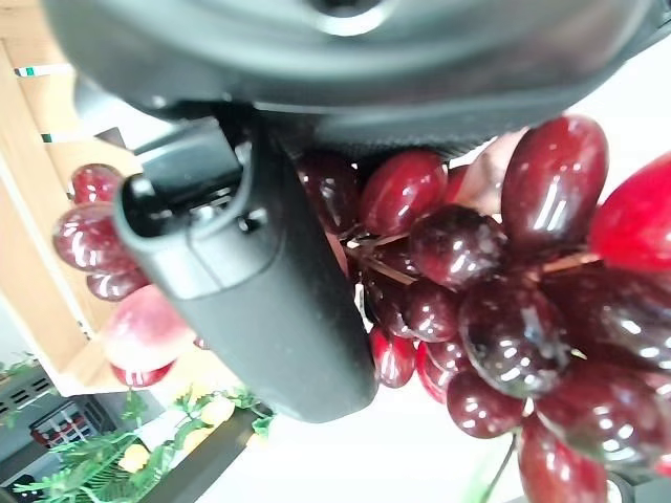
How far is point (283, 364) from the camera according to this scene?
7.4 centimetres

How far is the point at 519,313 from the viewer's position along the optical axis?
7.1 centimetres

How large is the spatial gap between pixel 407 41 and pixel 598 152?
0.060m

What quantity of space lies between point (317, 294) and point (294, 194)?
2.2cm

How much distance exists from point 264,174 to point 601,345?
8.0 cm

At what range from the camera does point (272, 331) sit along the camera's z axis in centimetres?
6.7

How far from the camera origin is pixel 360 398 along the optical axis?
94 mm

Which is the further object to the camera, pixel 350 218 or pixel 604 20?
pixel 350 218

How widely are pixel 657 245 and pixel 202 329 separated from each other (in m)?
0.094

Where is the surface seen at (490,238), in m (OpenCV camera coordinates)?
(0.040, -0.005, 0.080)

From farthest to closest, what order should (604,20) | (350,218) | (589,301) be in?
(350,218), (589,301), (604,20)

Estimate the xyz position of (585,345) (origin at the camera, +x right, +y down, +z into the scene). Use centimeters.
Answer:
(5.7, 2.0, 7.2)

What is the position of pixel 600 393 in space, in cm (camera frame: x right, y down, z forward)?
(5.5, 2.8, 6.4)

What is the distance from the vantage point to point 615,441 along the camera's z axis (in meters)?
0.062

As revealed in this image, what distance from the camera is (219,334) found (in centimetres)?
6.6

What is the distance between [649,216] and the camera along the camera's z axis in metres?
0.064

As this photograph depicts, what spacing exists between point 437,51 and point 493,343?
0.060 meters

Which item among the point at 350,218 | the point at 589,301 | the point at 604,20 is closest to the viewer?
the point at 604,20

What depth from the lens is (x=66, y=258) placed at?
0.093m

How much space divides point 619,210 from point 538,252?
0.060 ft

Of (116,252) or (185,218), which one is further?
(116,252)

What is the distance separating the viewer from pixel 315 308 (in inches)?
2.74
